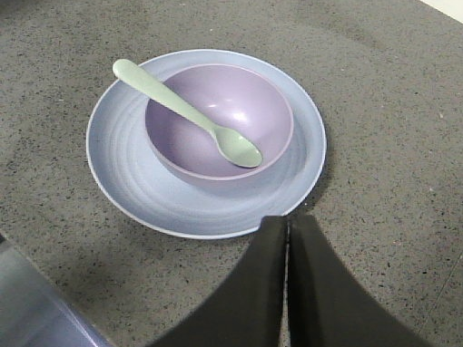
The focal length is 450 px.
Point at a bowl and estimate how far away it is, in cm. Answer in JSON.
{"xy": [232, 95], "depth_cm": 45.6}
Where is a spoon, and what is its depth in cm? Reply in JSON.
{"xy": [234, 146], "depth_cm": 42.9}
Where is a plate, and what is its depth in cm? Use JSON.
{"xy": [172, 207], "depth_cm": 38.6}
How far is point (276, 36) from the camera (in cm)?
56.2
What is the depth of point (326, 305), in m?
0.07
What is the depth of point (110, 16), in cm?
53.5
